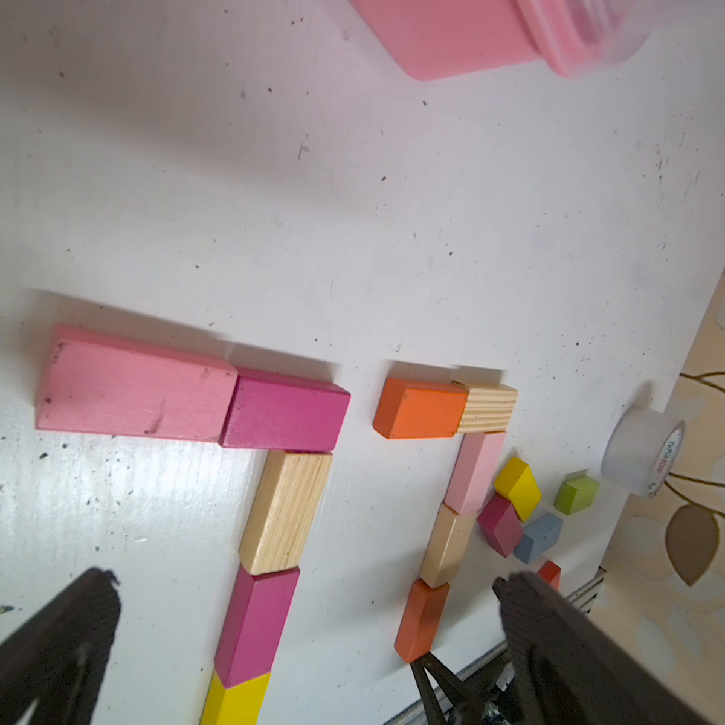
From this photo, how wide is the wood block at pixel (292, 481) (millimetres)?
31 millimetres
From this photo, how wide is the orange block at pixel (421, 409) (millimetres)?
32 millimetres
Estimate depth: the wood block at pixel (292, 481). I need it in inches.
7.4 inches
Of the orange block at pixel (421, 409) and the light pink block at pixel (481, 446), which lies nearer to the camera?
the orange block
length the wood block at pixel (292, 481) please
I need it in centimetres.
5.9 centimetres
